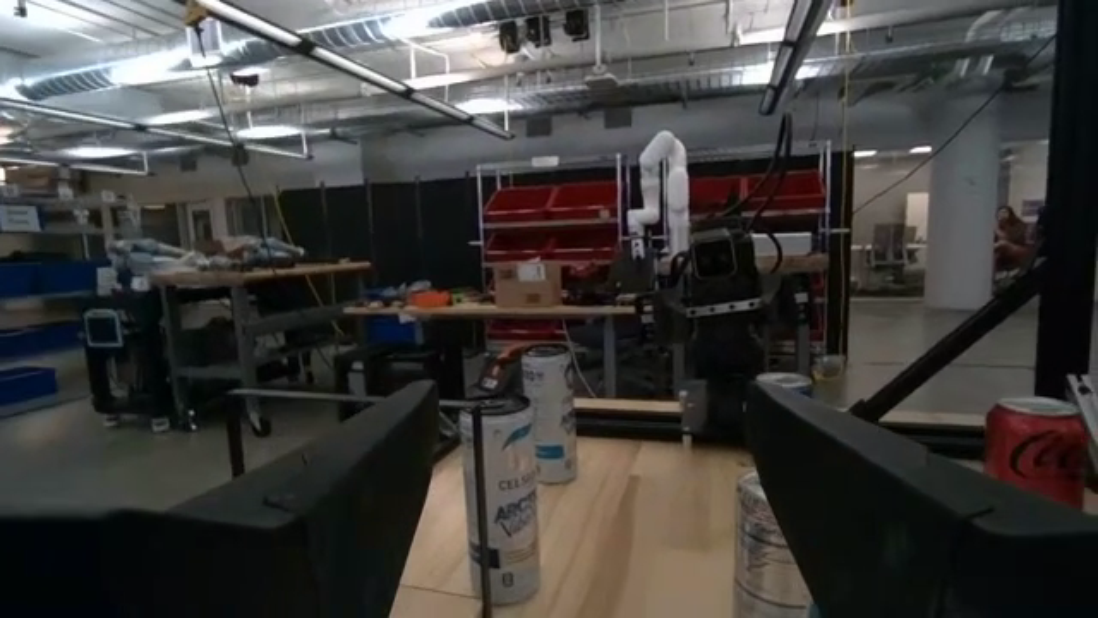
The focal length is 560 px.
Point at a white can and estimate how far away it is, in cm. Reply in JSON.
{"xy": [546, 359], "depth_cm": 62.0}
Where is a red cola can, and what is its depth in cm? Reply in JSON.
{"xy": [1035, 443], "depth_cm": 46.3}
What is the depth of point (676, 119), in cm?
492.7
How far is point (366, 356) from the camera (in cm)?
328.9
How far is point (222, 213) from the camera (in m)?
4.832
